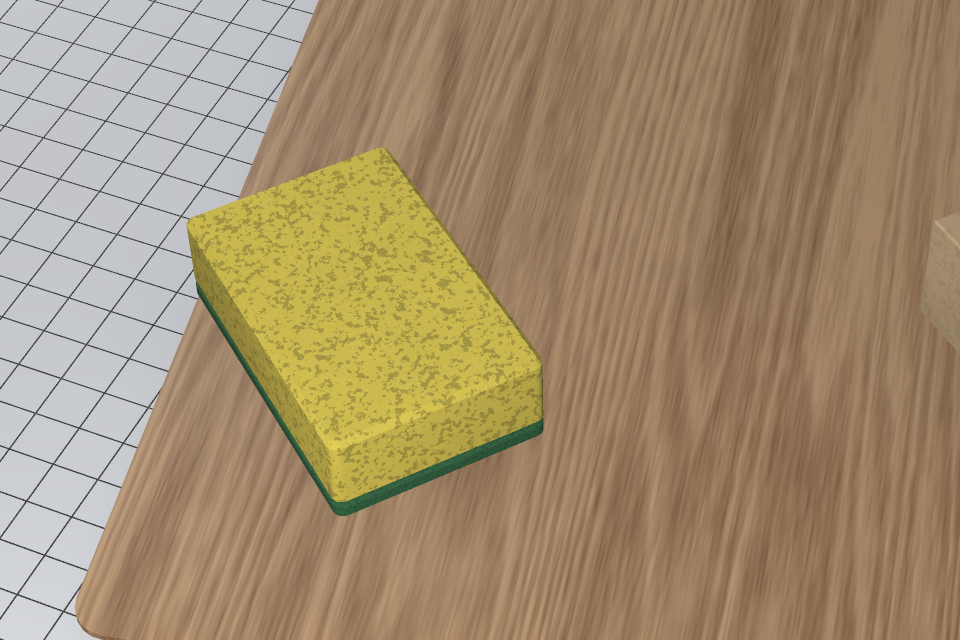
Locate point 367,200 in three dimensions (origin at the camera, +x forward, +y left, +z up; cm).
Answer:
(84.2, 3.7, 3.9)

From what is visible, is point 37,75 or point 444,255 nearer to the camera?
point 444,255

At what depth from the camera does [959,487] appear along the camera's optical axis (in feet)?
2.616

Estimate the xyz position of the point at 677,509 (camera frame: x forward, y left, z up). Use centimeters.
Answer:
(79.4, -6.1, -5.9)

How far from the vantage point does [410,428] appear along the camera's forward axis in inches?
30.76

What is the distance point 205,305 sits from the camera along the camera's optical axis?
858 mm

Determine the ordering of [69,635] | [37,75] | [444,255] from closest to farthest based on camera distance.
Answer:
[69,635] → [444,255] → [37,75]

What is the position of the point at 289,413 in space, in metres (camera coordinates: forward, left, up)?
(0.802, 0.060, -0.029)

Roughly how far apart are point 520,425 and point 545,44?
7.65 inches

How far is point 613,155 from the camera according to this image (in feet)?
2.967

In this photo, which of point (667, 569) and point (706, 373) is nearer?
point (667, 569)

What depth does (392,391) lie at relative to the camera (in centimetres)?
78.5

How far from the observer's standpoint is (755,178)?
0.894m

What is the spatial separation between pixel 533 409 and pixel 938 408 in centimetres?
13.1

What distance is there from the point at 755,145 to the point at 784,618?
207 millimetres

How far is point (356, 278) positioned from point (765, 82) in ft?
0.640

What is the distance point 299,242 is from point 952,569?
23.3 centimetres

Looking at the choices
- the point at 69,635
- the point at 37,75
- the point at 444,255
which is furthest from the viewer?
the point at 37,75

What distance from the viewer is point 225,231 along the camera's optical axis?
32.85 inches

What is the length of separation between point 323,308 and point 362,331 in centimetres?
1.6

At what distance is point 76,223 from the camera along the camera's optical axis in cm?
89.2

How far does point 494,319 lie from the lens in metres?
0.804
